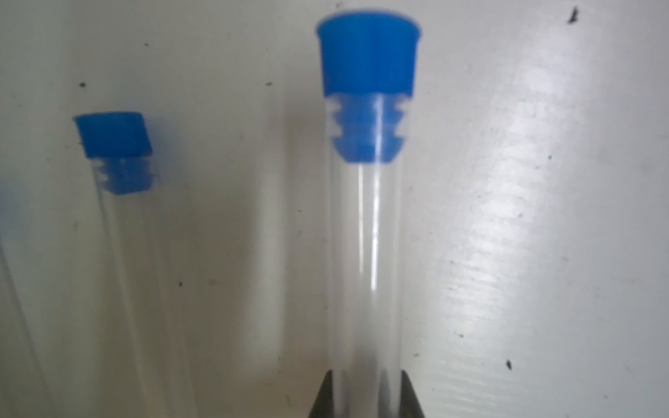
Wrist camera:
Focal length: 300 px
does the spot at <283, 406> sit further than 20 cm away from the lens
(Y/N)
N

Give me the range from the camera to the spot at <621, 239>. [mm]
I'd say 83 mm.

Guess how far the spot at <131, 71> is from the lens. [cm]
Close to 9.7 cm.

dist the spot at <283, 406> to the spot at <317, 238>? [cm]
approx 6.1 cm

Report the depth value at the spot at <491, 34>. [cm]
Its depth is about 8.0 cm.

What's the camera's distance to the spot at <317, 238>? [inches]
It's roughly 3.8 in from the lens.

